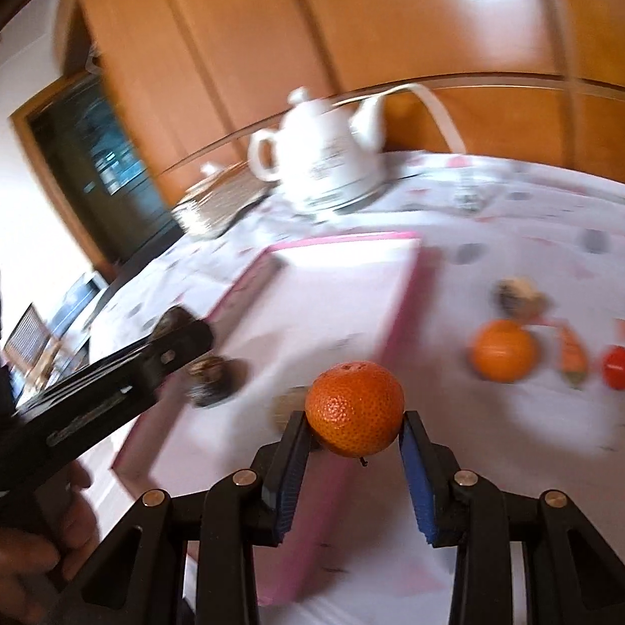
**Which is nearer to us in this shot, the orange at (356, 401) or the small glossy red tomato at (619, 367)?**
The orange

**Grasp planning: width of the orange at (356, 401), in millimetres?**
37 millimetres

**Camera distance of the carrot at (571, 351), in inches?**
6.5 inches

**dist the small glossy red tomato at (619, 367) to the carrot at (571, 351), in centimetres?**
3.7 centimetres

